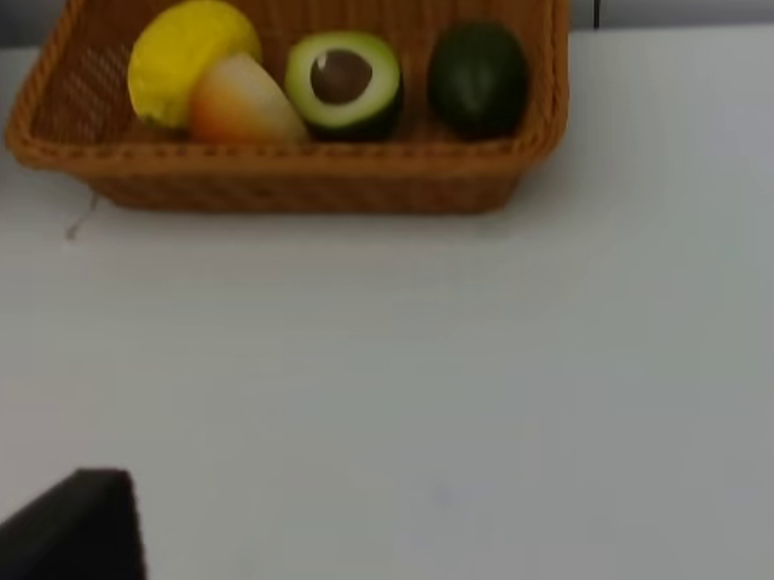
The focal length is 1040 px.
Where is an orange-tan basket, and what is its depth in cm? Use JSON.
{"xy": [298, 179], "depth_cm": 57.5}
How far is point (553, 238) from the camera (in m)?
0.604
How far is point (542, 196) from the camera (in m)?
0.628
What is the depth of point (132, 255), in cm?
60.8
